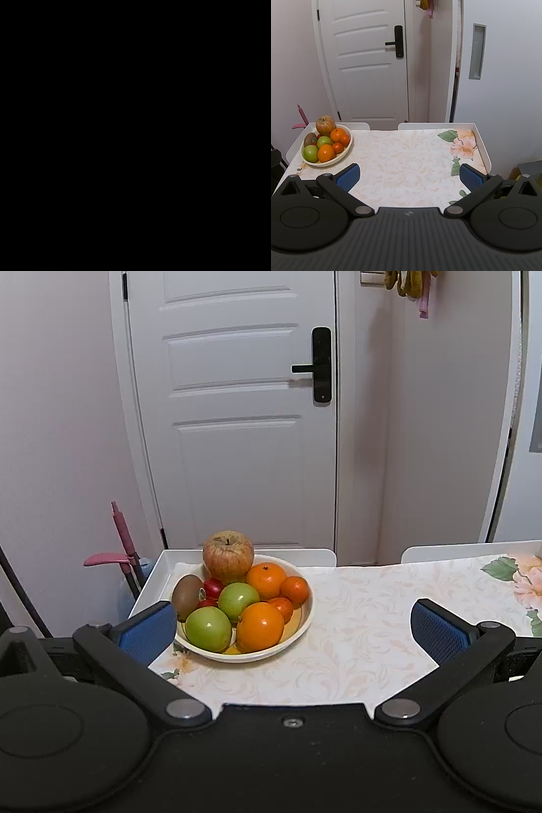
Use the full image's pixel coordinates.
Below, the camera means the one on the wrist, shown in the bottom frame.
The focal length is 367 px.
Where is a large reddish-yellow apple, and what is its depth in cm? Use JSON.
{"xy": [228, 555], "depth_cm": 46.9}
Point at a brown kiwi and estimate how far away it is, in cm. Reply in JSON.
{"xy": [187, 597], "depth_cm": 44.5}
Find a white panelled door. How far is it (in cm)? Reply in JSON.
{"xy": [229, 377], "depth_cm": 123.0}
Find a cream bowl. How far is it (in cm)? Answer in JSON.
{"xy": [298, 630], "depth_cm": 41.0}
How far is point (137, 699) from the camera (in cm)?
6.2
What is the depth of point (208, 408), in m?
1.286
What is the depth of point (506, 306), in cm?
43.0
